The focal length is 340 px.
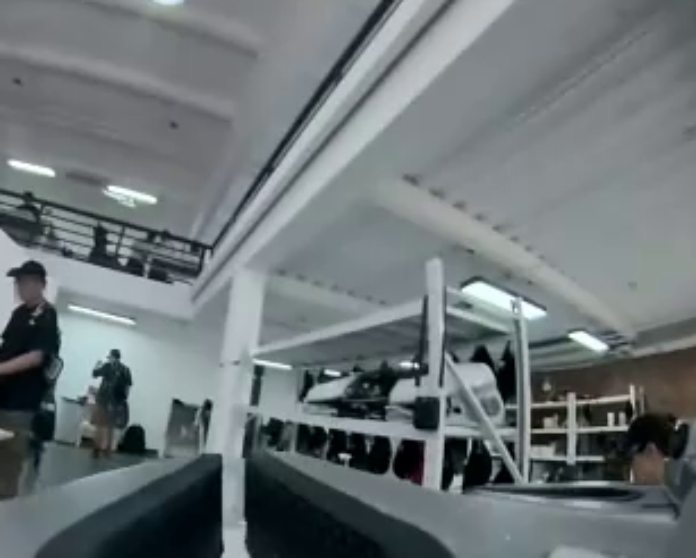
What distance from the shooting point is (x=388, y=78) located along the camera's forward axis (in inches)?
60.29

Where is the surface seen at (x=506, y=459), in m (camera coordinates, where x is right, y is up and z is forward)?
(0.636, -0.668, 1.252)

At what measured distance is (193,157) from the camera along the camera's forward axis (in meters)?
6.151

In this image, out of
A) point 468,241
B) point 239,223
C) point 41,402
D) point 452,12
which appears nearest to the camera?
point 452,12

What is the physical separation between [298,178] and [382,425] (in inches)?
63.43

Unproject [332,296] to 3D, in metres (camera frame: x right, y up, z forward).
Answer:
(-0.172, -0.194, 3.950)

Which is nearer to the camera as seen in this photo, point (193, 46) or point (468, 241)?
point (468, 241)

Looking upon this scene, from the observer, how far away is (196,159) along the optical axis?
20.356 feet

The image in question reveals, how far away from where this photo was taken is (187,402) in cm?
490.6

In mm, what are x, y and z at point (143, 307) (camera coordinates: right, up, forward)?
(-2824, -413, 4220)

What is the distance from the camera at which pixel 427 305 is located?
121.9 cm

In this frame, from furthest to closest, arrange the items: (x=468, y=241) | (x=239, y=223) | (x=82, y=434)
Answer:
(x=82, y=434), (x=239, y=223), (x=468, y=241)

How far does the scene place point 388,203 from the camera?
7.023ft

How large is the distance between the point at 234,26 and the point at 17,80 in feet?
13.513

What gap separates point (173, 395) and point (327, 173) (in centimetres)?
462.9

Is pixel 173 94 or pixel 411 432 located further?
pixel 173 94

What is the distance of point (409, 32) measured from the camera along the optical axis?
1.330 metres

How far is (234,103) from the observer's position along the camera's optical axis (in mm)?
5237

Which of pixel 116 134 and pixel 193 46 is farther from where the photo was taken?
pixel 116 134

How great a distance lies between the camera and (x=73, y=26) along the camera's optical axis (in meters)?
3.331

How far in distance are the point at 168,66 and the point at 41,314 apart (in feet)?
15.488

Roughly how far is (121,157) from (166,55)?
2679 mm

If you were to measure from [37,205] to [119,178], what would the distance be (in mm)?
2598
